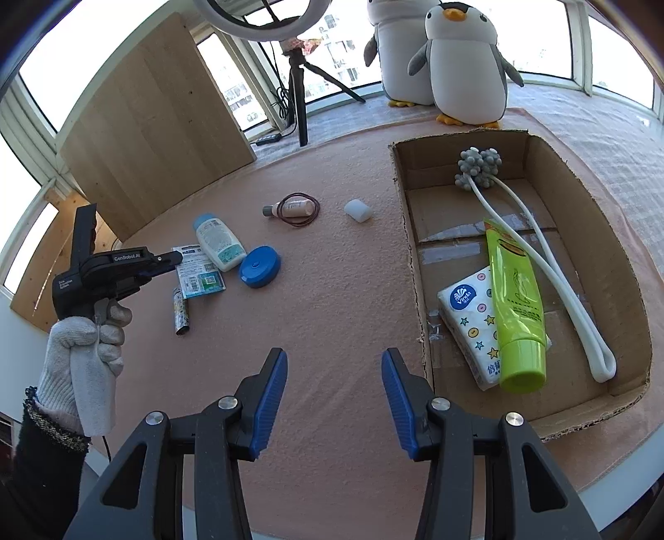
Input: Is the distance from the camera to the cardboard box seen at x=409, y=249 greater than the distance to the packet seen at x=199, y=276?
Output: no
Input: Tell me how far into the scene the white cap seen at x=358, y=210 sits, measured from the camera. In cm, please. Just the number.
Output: 26.6
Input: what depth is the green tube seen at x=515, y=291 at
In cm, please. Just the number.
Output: 13.7
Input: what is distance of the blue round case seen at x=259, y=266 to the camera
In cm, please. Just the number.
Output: 27.3
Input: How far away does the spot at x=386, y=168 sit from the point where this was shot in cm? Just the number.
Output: 30.4
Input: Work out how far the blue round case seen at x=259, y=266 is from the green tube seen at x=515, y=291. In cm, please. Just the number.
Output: 24.3
